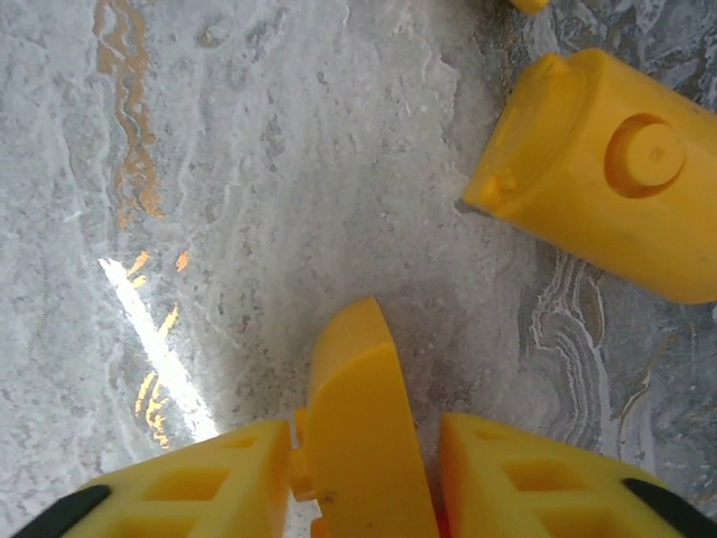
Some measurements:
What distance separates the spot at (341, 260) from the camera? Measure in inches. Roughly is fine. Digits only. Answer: 4
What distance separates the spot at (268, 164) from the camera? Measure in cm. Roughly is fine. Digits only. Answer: 9
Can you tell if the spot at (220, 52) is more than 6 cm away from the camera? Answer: yes
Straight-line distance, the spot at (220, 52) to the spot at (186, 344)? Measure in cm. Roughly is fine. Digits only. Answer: 6
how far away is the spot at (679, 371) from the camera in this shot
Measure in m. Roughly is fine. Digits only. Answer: 0.11
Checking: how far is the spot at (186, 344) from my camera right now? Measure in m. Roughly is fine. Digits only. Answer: 0.10
